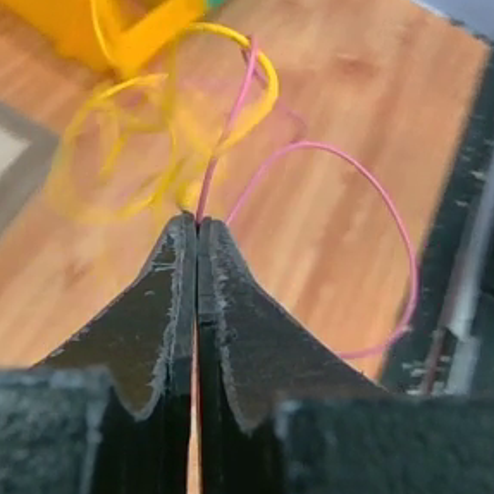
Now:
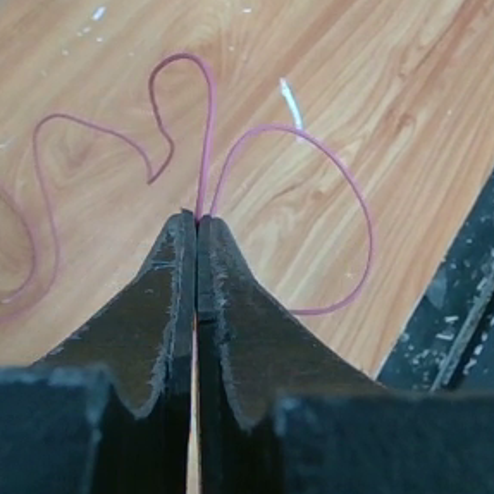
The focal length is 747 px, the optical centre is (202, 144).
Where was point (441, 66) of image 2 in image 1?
hidden
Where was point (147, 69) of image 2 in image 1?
hidden
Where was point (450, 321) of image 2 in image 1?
out of view
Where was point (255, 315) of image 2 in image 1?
on the gripper
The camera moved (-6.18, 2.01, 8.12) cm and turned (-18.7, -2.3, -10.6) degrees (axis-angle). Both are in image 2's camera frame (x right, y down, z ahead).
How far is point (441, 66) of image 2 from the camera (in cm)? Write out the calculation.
Same point in image 1: hidden, so can't triangulate
Estimated depth ≈ 42.4 cm
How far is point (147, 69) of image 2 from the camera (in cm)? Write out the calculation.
Same point in image 1: hidden, so can't triangulate
Estimated depth ≈ 35.2 cm
